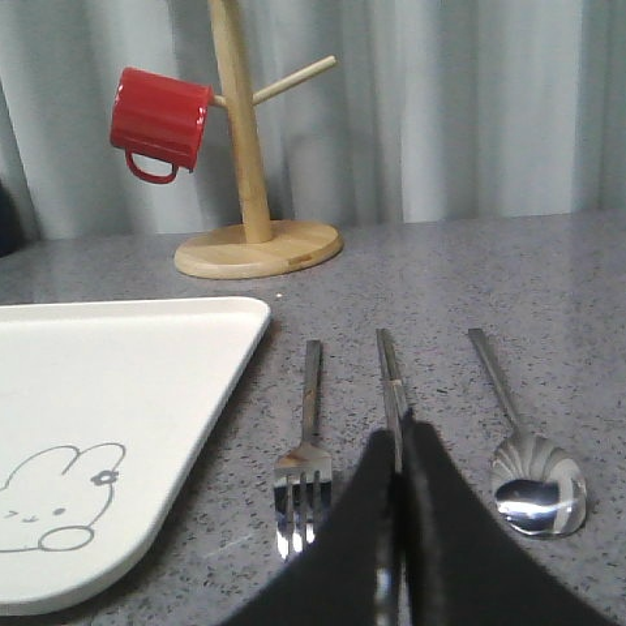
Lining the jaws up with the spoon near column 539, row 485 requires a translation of 5.4 cm right and 8.6 cm down.
